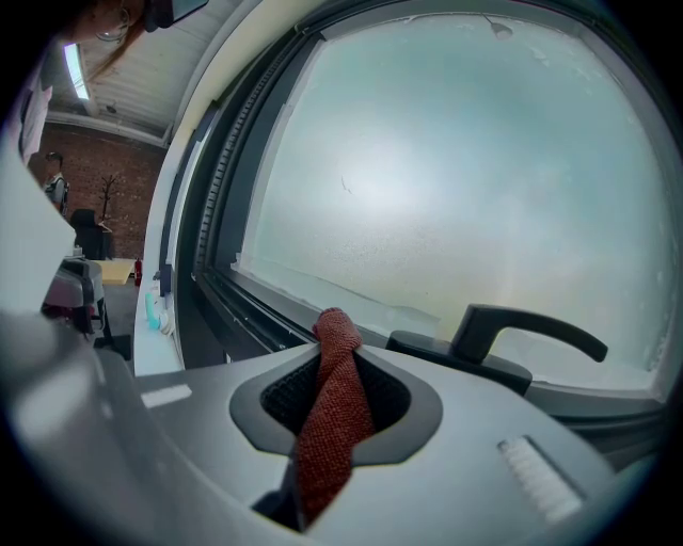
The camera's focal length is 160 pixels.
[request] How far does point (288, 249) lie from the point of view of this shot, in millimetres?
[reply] roughly 234 millimetres
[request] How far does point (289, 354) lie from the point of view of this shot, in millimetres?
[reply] roughly 85 millimetres
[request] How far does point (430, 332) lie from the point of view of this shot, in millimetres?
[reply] roughly 132 millimetres
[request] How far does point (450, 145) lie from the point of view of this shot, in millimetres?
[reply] roughly 119 millimetres
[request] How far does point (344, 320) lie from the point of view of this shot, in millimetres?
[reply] roughly 106 millimetres
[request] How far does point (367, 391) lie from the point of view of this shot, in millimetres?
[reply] roughly 77 millimetres
